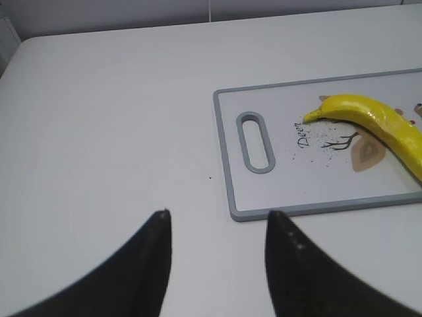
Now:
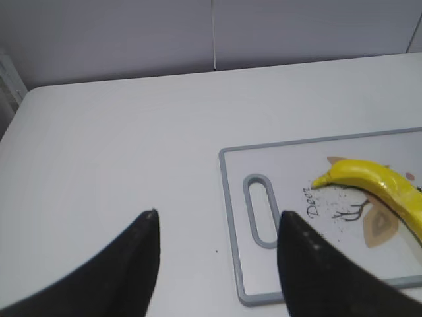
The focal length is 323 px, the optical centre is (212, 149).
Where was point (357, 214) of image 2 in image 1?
[345, 144]
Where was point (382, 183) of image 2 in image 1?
[371, 114]
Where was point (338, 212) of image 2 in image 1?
[328, 143]
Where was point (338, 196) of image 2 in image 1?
[328, 129]
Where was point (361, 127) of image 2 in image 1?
[353, 70]
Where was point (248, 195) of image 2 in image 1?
[241, 130]
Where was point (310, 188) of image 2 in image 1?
[302, 123]
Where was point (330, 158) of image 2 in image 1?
[321, 97]
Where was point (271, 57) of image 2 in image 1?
[267, 9]
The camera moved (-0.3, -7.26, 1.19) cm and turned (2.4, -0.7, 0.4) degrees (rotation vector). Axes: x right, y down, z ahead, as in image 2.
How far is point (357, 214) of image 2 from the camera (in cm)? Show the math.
In image 1: (345, 144)
Lens distortion: small
With the camera's turn undone = (345, 144) rotated by (-2.4, 0.7, -0.4) degrees = (350, 157)
Disparity in y = 157 - 214 = -57 px
Pixels from centre = 157 - 149 = 8 px
Depth = (focal length * move down - pixels from centre * move ahead) / disparity = (323 * (-7.26) - 8 * 1.19) / (-57) = (-2344.98 - 9.52) / (-57) = -2354.5 / (-57) = 41.3 cm
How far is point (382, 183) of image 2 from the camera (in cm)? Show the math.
In image 1: (371, 114)
Lens distortion: small
With the camera's turn undone = (371, 114) rotated by (-2.4, 0.7, -0.4) degrees = (375, 126)
Disparity in y = 126 - 183 = -57 px
Pixels from centre = 126 - 149 = -23 px
Depth = (focal length * move down - pixels from centre * move ahead) / disparity = (323 * (-7.26) - (-23) * 1.19) / (-57) = (-2344.98 - (-27.37)) / (-57) = -2317.61 / (-57) = 40.7 cm
